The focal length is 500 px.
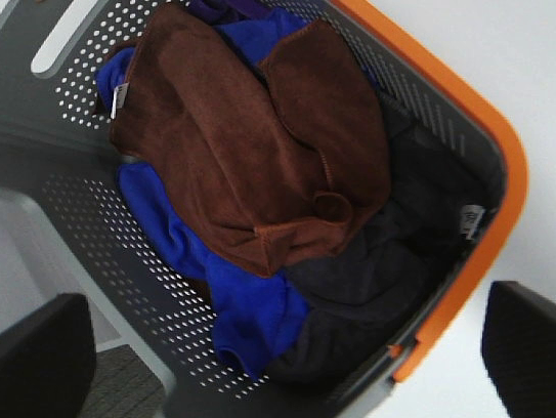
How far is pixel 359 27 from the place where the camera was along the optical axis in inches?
12.02

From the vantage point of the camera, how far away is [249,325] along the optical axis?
42.6 cm

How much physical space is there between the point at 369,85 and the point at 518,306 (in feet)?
1.02

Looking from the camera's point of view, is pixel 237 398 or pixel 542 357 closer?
pixel 542 357

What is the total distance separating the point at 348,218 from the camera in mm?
354

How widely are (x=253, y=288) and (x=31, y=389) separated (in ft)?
1.09

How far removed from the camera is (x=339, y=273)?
0.39 meters

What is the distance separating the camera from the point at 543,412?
0.326 ft

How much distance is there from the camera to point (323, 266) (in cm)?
39.4

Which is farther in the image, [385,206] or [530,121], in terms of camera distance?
[530,121]

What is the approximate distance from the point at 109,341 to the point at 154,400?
0.95 metres

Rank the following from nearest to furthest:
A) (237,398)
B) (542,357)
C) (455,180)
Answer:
(542,357) → (237,398) → (455,180)

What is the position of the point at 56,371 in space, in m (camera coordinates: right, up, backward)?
(-0.044, -0.032, -0.104)

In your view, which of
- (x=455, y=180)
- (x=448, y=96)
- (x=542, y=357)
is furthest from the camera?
(x=455, y=180)

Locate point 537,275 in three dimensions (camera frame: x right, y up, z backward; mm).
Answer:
(208, -53, -410)

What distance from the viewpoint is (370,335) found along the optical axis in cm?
40.7

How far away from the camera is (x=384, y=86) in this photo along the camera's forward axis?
414mm

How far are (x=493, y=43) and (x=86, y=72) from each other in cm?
36.3

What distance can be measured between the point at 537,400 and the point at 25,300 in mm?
453

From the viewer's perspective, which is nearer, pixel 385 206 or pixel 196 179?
pixel 385 206

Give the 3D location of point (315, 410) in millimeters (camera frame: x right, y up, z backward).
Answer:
(26, -140, -360)

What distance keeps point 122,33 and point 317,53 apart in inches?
7.83

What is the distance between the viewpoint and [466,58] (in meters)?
0.44
